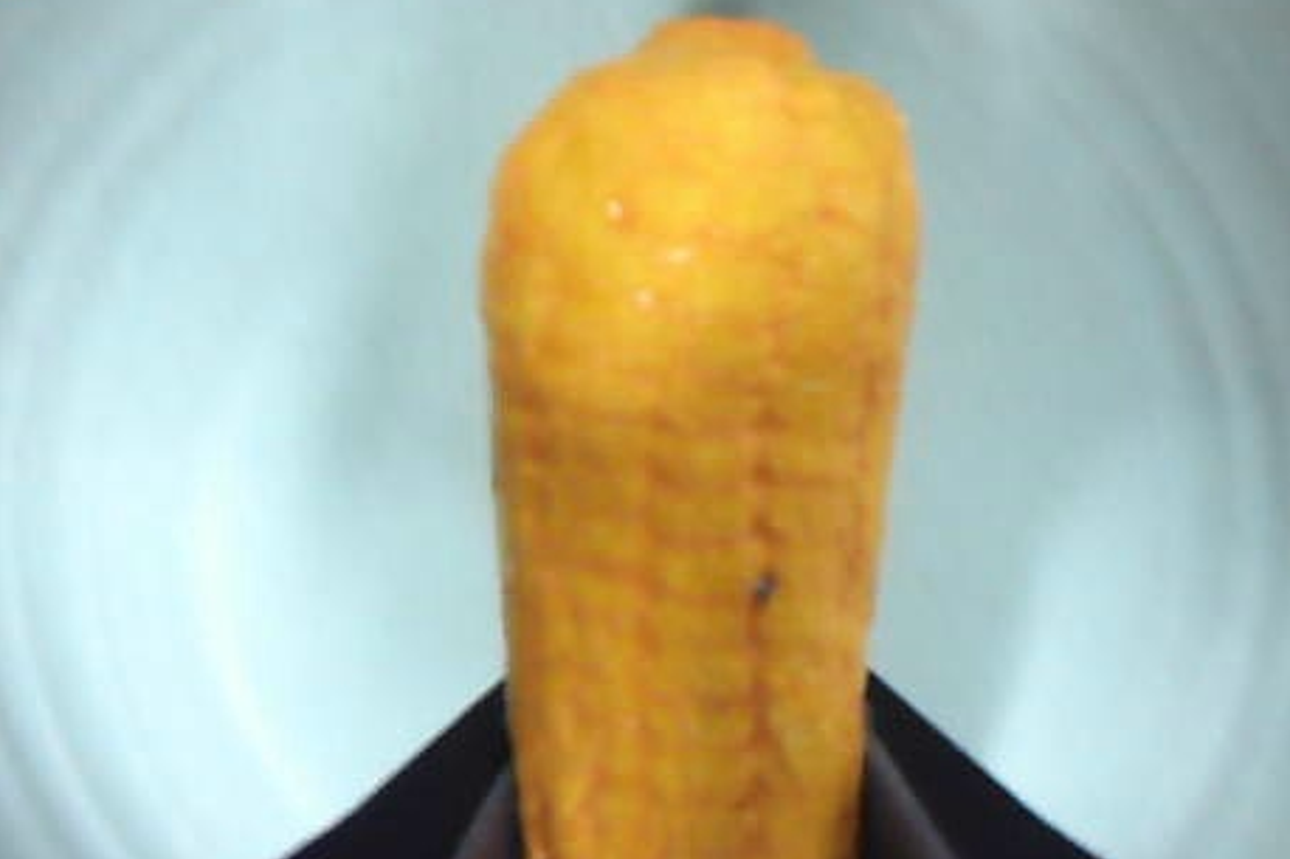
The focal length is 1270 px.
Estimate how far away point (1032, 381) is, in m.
0.162
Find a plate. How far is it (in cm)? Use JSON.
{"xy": [74, 491], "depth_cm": 15.8}
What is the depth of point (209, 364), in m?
0.156
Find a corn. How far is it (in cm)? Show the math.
Position in the image: (699, 570)
Endpoints: (505, 575), (874, 575)
Size in the image = 874 - 505 = 369 px
Actual size ~ 2.9 cm
Distance from the camera = focal length * actual size / size in the image = 1270 * 2.9 / 369 = 10.0 cm
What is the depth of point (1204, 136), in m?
0.147
